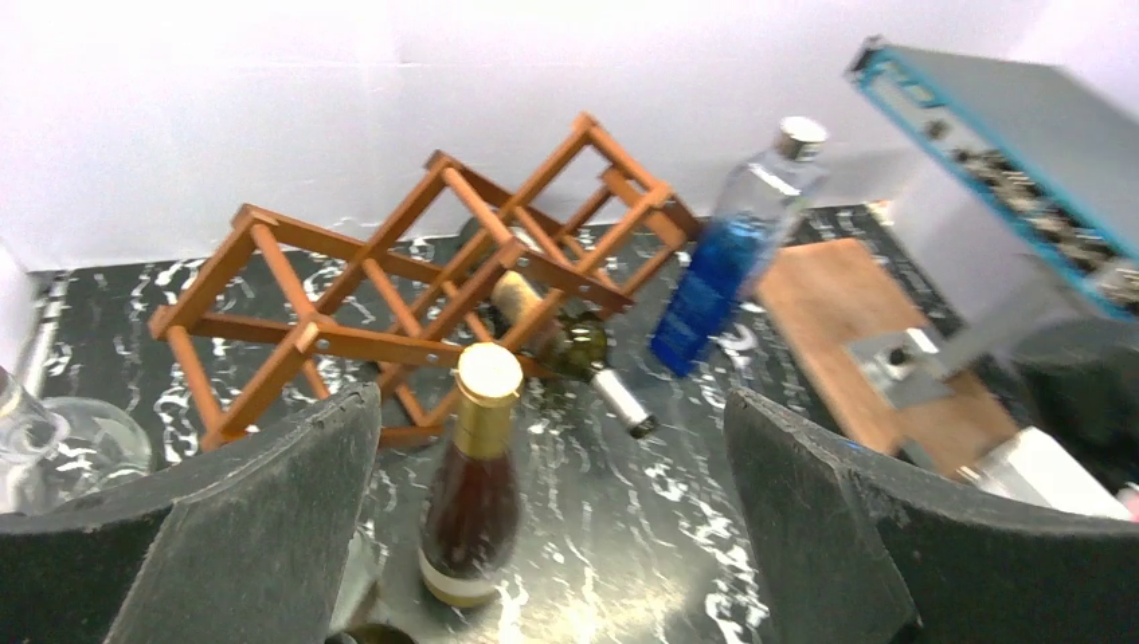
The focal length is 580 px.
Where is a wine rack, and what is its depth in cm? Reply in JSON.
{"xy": [408, 348], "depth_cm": 42.4}
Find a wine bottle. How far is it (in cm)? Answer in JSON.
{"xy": [571, 342], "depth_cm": 55.8}
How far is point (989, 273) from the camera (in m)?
0.802
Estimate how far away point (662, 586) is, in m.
0.528
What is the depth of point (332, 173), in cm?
63.8
